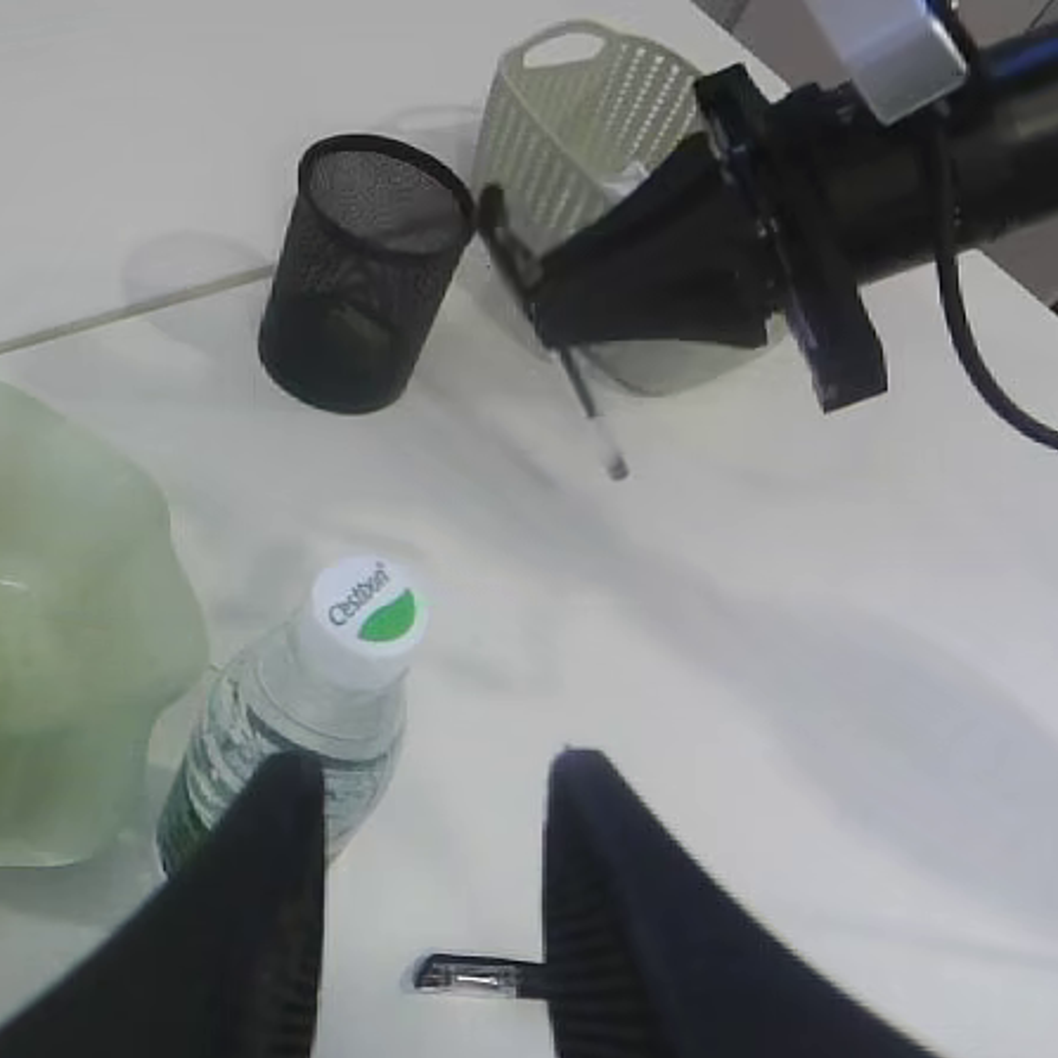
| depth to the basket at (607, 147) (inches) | 28.9 |
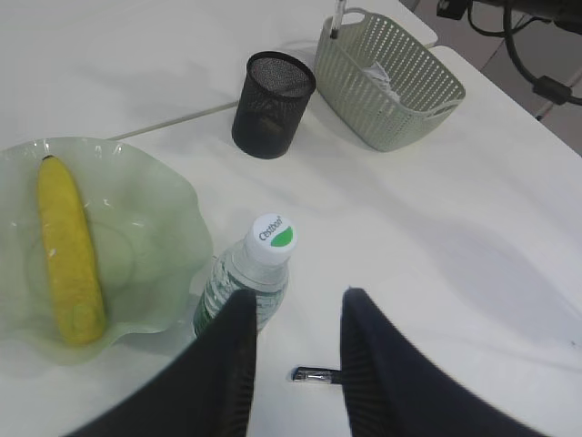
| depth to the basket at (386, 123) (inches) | 24.0 |
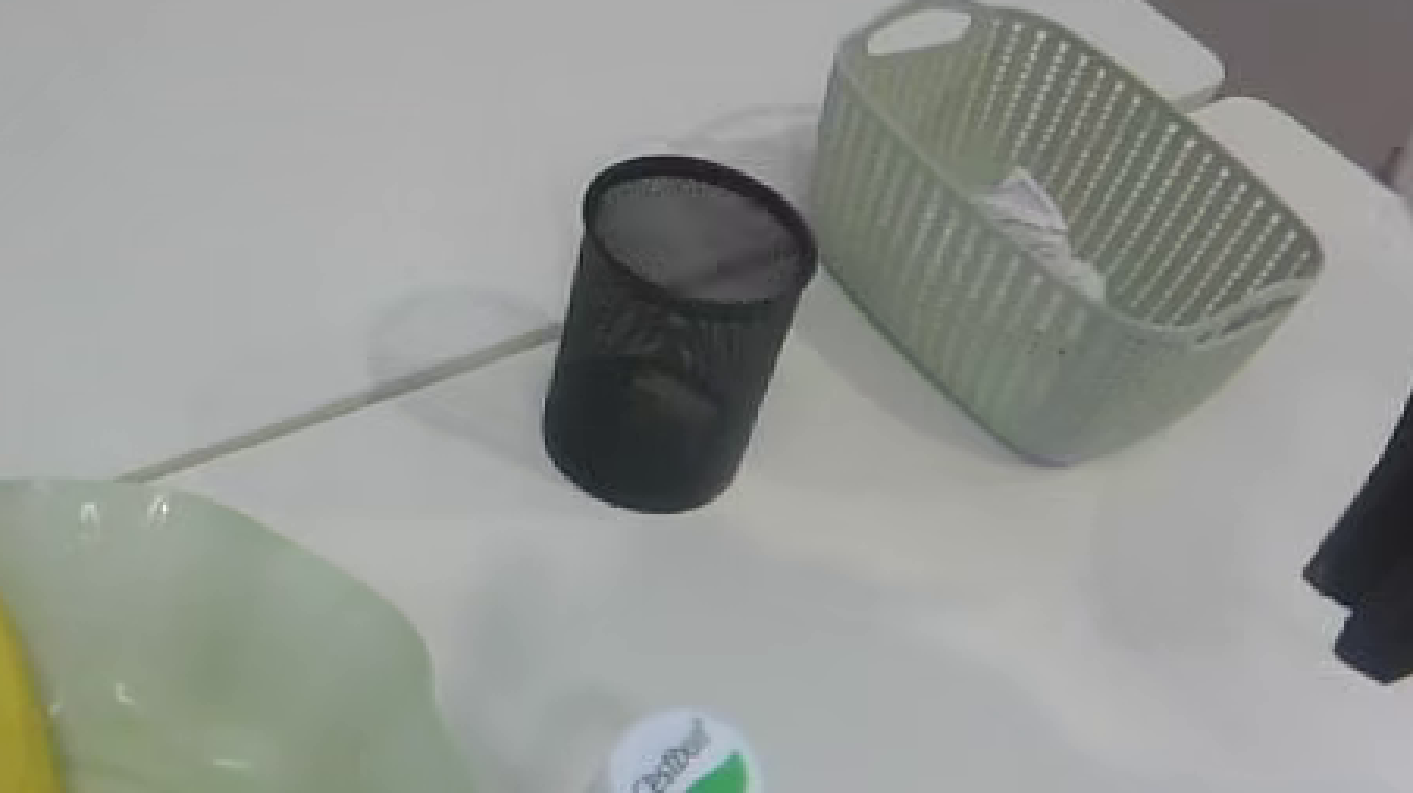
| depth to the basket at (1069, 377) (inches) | 24.5 |
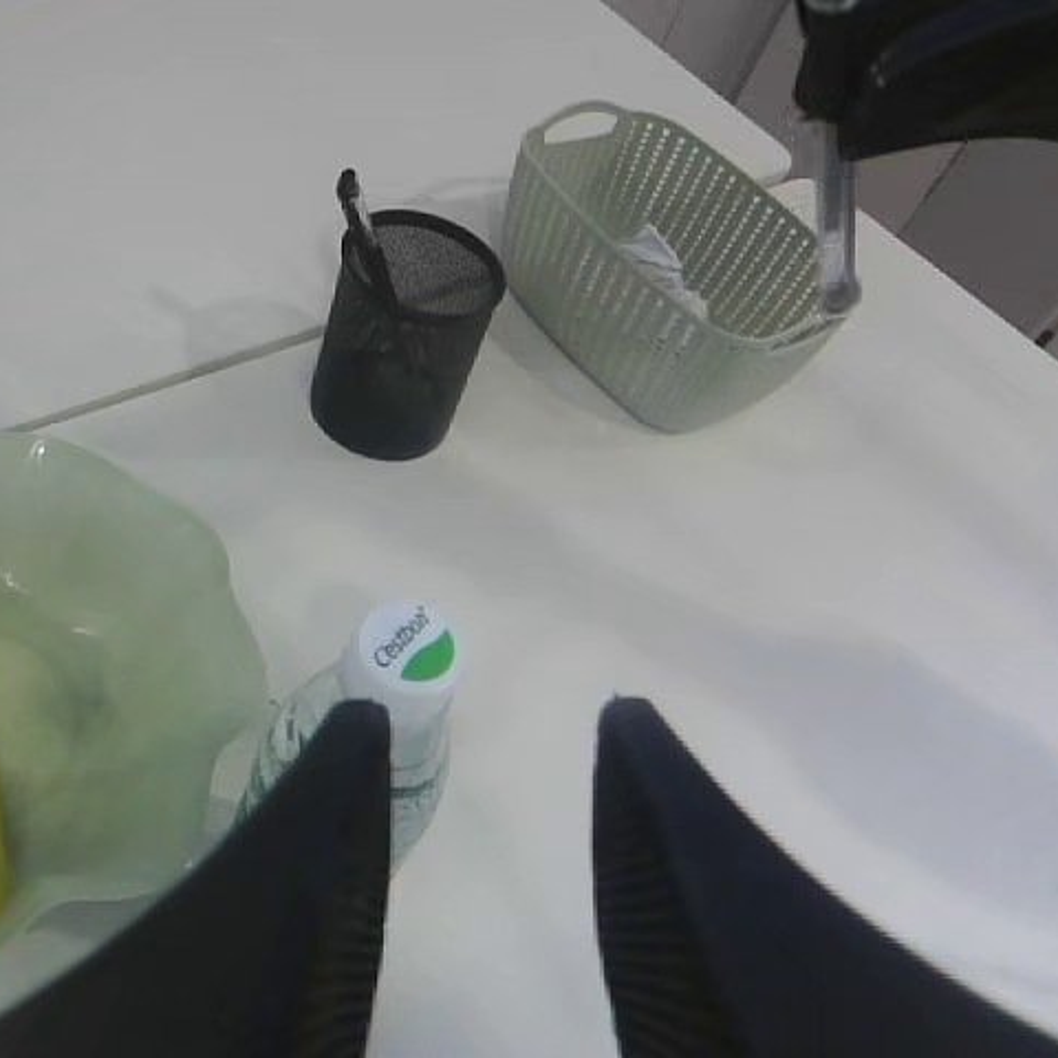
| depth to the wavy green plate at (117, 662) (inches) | 17.7 |
